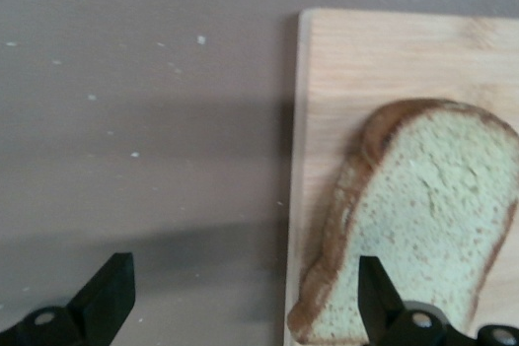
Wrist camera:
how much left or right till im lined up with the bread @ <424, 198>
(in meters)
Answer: About 0.089 m right.
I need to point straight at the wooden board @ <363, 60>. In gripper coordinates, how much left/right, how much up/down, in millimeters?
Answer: The gripper should go 55 mm right and 89 mm up.
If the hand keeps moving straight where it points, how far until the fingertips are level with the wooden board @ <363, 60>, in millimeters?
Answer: Looks like 36 mm.
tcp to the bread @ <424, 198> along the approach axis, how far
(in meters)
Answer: Around 0.036 m to go.
